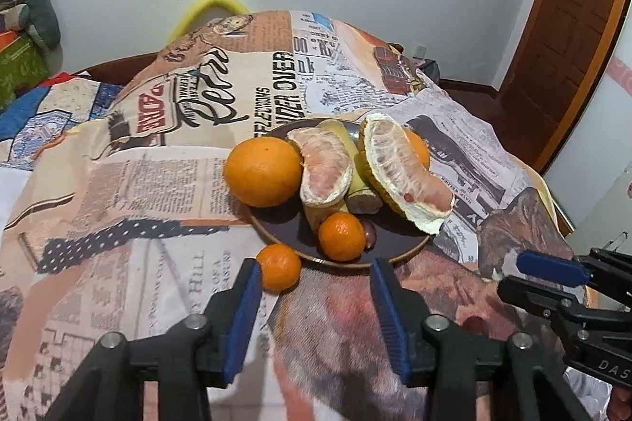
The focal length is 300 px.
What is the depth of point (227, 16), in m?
1.226
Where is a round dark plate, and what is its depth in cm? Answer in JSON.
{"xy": [394, 247], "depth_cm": 24.0}
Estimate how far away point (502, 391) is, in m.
0.053
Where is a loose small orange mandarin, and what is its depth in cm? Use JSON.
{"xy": [279, 267], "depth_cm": 19.7}
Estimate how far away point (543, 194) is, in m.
0.387
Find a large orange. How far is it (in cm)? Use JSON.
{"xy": [265, 171], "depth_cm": 22.0}
